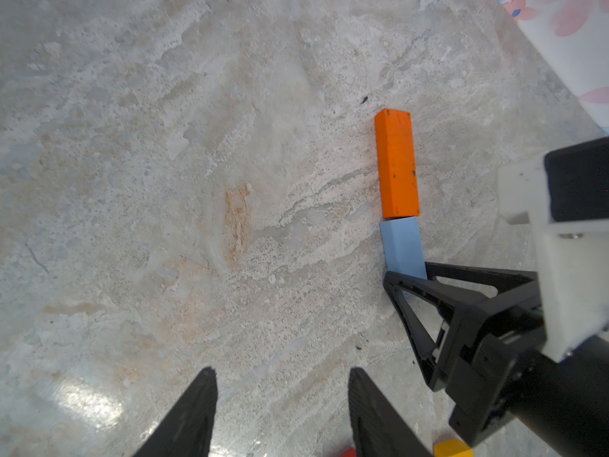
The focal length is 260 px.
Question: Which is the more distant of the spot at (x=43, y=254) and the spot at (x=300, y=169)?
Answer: The spot at (x=300, y=169)

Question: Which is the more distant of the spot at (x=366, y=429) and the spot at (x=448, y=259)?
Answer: The spot at (x=448, y=259)

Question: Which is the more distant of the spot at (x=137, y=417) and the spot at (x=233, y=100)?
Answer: The spot at (x=233, y=100)

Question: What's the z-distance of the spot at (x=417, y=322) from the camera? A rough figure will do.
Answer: 20 centimeters

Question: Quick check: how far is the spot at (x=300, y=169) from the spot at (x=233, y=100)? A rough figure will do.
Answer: 7 centimeters

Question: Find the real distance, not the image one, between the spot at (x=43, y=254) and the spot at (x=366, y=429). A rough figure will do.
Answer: 18 centimeters

